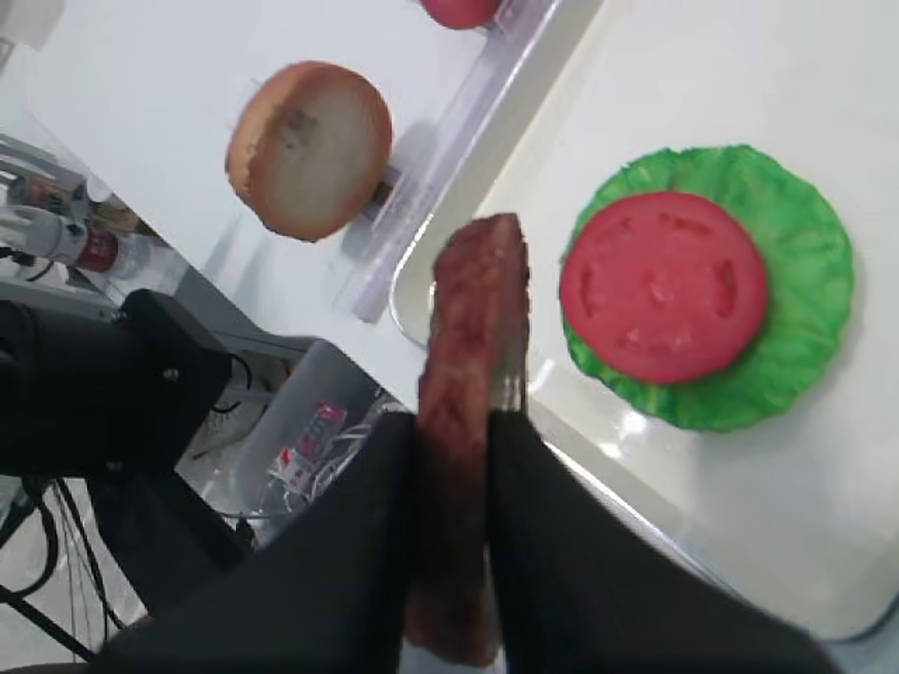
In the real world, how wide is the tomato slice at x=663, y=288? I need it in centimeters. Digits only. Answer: 8.4
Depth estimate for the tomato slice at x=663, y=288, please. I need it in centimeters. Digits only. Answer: 28.7
